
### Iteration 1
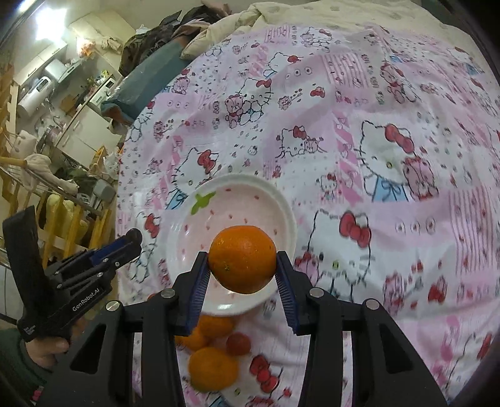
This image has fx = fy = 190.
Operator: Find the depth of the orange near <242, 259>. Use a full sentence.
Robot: Seen from the camera, the orange near <242, 259> lies at a depth of 4.0 inches.
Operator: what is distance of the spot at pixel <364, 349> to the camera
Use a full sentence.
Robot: The distance from the camera to the spot at pixel <364, 349> is 1.8 inches.
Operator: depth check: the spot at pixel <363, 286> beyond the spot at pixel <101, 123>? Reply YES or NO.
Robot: NO

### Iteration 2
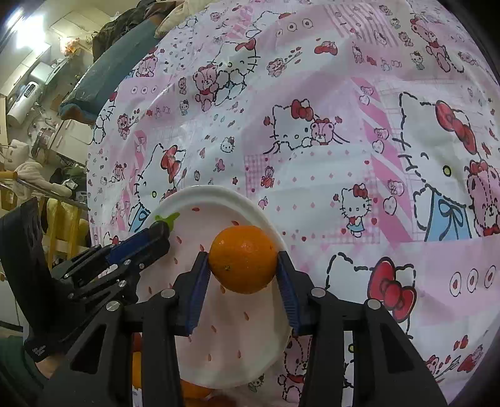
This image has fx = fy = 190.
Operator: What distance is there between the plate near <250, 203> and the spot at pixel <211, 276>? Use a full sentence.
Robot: distance from the plate near <250, 203> to the spot at pixel <211, 276> is roughly 3.2 inches
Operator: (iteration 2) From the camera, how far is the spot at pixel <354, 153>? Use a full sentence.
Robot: The spot at pixel <354, 153> is at a depth of 5.3 inches.
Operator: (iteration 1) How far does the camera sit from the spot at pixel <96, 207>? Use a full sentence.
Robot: The spot at pixel <96, 207> appears at a camera distance of 66.2 inches.
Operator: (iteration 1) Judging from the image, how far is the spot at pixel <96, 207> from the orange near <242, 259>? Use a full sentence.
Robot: The distance from the spot at pixel <96, 207> to the orange near <242, 259> is 88.7 inches.
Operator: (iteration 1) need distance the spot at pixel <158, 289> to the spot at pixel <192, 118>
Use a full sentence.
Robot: The actual distance between the spot at pixel <158, 289> and the spot at pixel <192, 118> is close to 13.5 inches.
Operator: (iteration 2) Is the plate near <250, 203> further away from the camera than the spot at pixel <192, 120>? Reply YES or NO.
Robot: NO
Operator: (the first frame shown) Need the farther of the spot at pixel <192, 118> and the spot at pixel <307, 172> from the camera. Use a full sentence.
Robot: For the spot at pixel <192, 118> versus the spot at pixel <307, 172>, the deeper object is the spot at pixel <192, 118>.
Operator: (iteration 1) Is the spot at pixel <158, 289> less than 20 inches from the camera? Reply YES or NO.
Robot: YES
